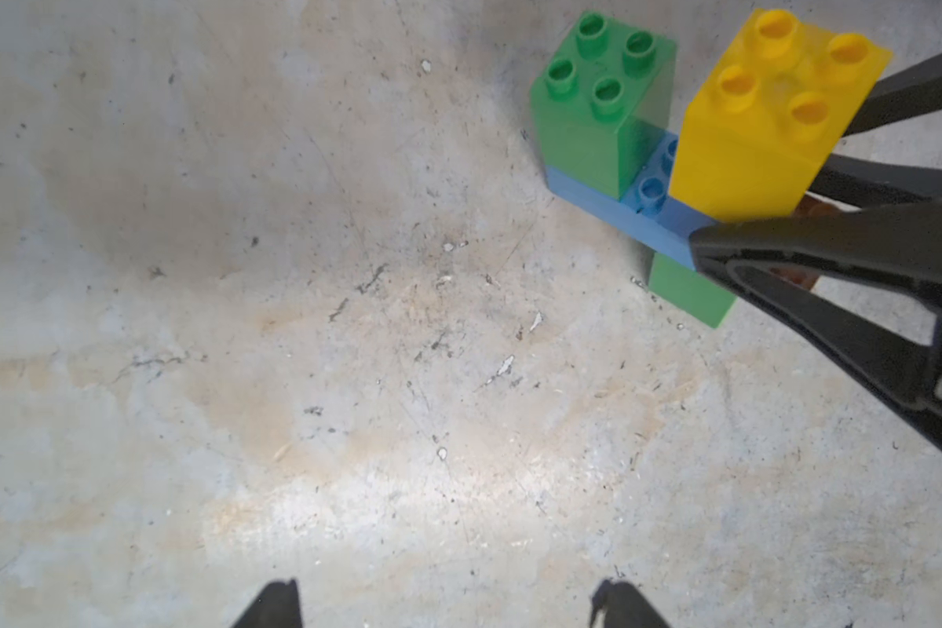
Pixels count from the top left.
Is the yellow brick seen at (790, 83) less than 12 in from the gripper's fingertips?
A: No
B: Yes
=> B
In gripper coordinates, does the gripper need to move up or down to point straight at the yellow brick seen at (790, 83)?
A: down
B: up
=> B
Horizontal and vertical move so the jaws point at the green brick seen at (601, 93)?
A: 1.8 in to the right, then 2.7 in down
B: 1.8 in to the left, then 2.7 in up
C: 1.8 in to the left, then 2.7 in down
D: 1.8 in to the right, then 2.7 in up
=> D
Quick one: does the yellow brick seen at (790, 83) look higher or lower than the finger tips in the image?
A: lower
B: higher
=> B
